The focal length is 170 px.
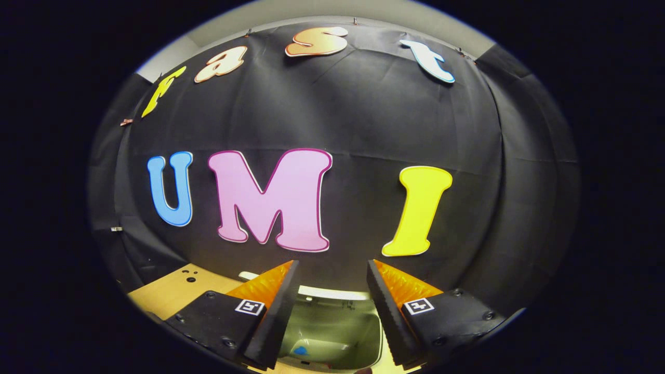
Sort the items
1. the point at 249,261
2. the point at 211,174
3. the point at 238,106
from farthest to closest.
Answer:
1. the point at 249,261
2. the point at 211,174
3. the point at 238,106

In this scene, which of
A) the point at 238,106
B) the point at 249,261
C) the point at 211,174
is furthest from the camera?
the point at 249,261

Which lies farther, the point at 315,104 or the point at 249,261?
the point at 249,261

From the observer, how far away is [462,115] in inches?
13.21

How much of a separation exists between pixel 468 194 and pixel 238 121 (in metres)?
0.693

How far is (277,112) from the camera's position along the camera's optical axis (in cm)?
35.2

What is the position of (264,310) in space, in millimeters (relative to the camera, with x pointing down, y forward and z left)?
(71, 60, 36)

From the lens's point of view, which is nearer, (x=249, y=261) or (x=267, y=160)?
(x=267, y=160)

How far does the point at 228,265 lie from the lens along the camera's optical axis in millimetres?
485

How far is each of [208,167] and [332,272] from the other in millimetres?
516

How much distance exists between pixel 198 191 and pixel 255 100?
347 millimetres

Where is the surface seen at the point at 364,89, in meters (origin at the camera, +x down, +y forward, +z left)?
(-0.290, 0.337, -0.077)

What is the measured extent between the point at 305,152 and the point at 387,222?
0.914 feet

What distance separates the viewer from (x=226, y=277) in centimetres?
57.4

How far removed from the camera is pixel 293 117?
1.166 ft

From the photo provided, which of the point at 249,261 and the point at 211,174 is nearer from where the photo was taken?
the point at 211,174

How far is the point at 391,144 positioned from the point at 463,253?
0.521 m

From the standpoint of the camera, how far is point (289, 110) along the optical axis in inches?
13.86

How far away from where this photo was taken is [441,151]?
35.8cm

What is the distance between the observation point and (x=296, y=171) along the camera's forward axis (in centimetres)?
37.8

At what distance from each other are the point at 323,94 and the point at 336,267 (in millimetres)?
540

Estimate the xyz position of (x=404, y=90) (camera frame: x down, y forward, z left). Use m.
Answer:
(-0.306, 0.333, -0.188)

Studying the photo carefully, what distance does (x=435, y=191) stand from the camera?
376 millimetres
